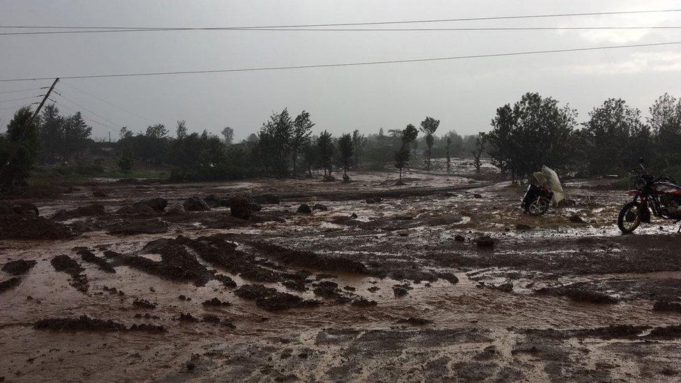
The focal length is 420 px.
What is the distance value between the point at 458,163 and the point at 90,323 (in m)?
68.8

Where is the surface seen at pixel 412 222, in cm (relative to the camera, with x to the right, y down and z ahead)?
(229, 98, 1343)

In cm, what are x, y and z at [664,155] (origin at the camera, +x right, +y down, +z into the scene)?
(2395, -268, 3103)

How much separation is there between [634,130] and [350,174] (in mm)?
30566

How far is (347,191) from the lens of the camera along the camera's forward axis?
28656mm

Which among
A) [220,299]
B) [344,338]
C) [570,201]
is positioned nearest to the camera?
[344,338]

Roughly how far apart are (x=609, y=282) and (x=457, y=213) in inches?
375

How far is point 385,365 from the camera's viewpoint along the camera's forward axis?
11.8 feet

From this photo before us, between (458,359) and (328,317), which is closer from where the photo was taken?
(458,359)

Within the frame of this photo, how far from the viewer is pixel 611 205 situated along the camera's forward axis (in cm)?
1680

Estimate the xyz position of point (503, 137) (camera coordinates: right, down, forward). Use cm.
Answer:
(1233, -412, 3178)

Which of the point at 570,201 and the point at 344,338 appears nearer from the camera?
the point at 344,338

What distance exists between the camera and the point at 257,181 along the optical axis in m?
41.7

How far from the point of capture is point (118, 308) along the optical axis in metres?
5.38

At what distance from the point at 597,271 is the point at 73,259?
9.48 metres

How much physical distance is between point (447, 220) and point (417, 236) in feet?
10.8

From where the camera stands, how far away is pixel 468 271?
701 centimetres

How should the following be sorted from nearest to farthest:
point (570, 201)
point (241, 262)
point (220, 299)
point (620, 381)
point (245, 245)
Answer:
point (620, 381)
point (220, 299)
point (241, 262)
point (245, 245)
point (570, 201)

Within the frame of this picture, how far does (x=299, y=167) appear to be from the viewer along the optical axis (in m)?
58.2

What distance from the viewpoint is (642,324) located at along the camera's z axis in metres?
4.56

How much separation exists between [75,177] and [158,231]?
34689 mm

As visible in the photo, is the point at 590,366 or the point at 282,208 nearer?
the point at 590,366

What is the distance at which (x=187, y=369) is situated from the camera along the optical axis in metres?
3.64
